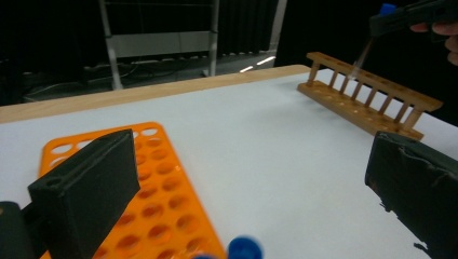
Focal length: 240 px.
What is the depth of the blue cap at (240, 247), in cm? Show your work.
Actual span ~ 1.5 cm
Edges: (228, 247), (259, 247)
Apparent span = 259 - 228 = 31 px
Depth = focal length * actual span / apparent span = 240 * 1.5 / 31 = 11.6 cm
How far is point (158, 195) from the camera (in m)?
0.207
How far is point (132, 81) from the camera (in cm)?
185.7
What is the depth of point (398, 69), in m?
0.935
